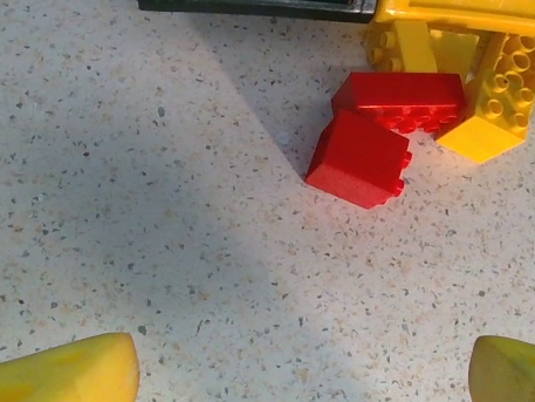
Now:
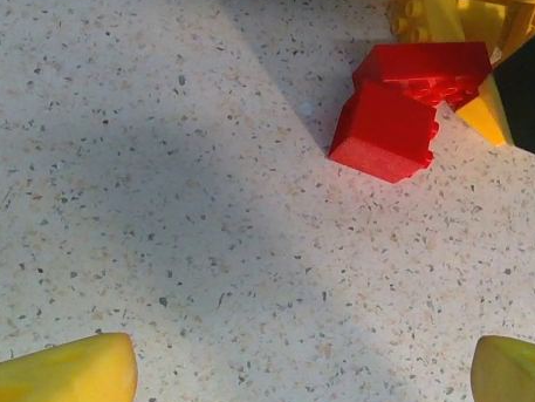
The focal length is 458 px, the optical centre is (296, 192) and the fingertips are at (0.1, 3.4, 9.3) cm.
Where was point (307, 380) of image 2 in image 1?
out of view
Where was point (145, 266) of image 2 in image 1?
[125, 295]
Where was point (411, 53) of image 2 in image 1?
[385, 82]
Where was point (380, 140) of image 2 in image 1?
[354, 167]
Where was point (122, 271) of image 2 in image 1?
[101, 300]
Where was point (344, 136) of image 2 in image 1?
[319, 164]
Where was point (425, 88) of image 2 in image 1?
[399, 115]
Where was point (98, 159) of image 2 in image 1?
[79, 191]
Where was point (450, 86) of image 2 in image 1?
[423, 114]
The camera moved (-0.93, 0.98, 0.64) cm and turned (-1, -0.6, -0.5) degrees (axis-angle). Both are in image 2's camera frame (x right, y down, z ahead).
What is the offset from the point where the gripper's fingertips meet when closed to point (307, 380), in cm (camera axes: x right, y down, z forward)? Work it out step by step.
Same point in image 1: out of view, so can't triangulate
Depth by eye: about 20.4 cm
Right of the camera = (x - centre x) * depth / focal length = (307 - 296) * 20.4 / 458 = 0.5 cm
Down from the camera = (y - centre y) * depth / focal length = (380 - 192) * 20.4 / 458 = 8.4 cm
Offset = (right, down, depth) - fingertips = (0.5, 8.4, 20.4) - (0.1, 3.4, 9.3) = (0.4, 5.0, 11.1) cm
Between the fingers? no
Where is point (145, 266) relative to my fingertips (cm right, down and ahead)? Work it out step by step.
Same point in image 1: (125, 295)
Lens distortion: small
With the camera's turn undone = (125, 295) rotated by (1, 0.6, 0.5) degrees = (130, 285)
Parallax in y = 285 - 266 = 19 px
Pixels from centre = 285 - 192 = 93 px
Depth = (focal length * move down - pixels from centre * move ahead) / parallax = (458 * 0.98 - 93 * 0.64) / 19 = (448.84 - 59.52) / 19 = 389.32 / 19 = 20.5 cm
Right of the camera = (x - centre x) * depth / focal length = (145 - 296) * 20.5 / 458 = -6.8 cm
Down from the camera = (y - centre y) * depth / focal length = (266 - 192) * 20.5 / 458 = 3.3 cm
Offset = (right, down, depth) - fingertips = (-6.8, 3.3, 20.5) - (0.1, 3.4, 9.3) = (-6.9, -0.1, 11.2) cm
Between the fingers? no
